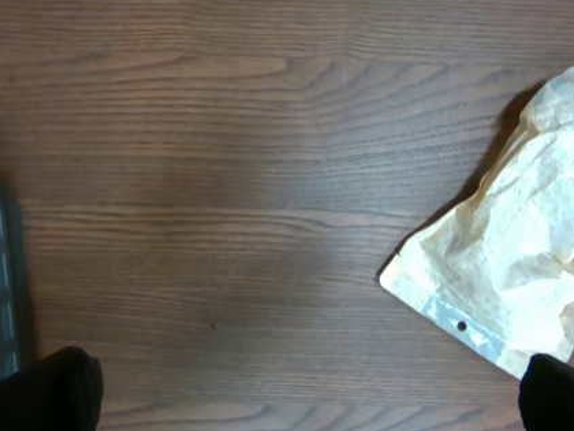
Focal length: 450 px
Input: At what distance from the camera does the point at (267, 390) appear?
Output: 36.7 cm
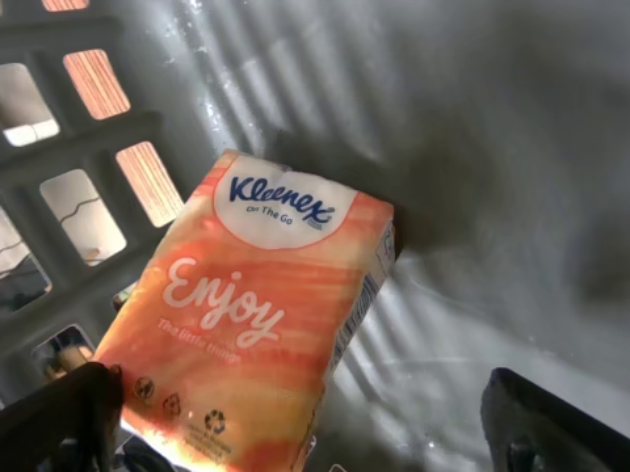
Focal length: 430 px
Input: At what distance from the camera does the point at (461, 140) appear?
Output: 10.8 cm
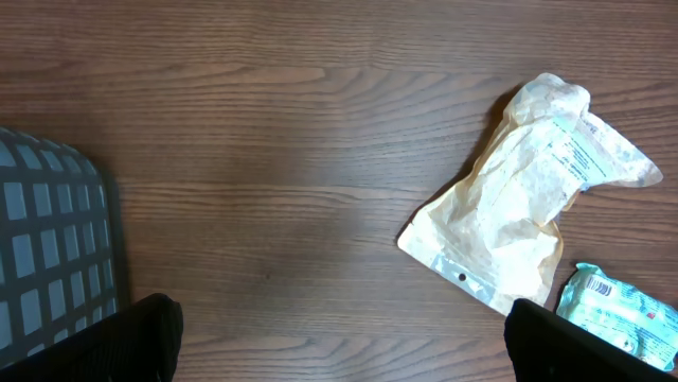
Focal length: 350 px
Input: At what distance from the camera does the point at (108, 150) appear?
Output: 35.9 cm
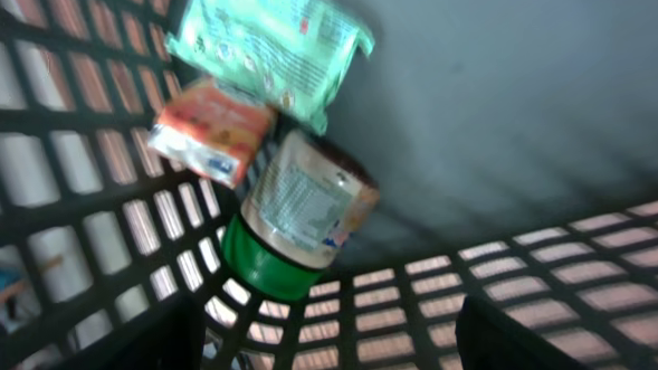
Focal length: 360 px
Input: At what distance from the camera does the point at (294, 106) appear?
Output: 21.1 cm
